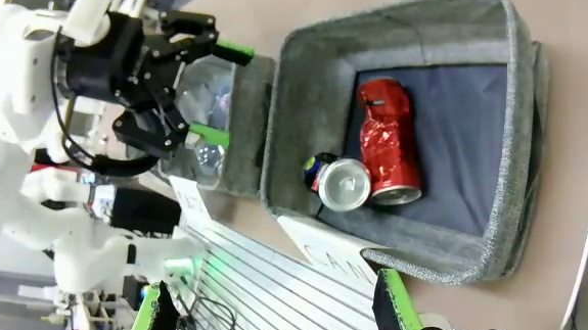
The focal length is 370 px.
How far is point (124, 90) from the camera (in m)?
0.32
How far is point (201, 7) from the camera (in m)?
0.97
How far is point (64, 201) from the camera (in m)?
2.01
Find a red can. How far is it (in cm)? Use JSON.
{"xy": [388, 141], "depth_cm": 35.1}
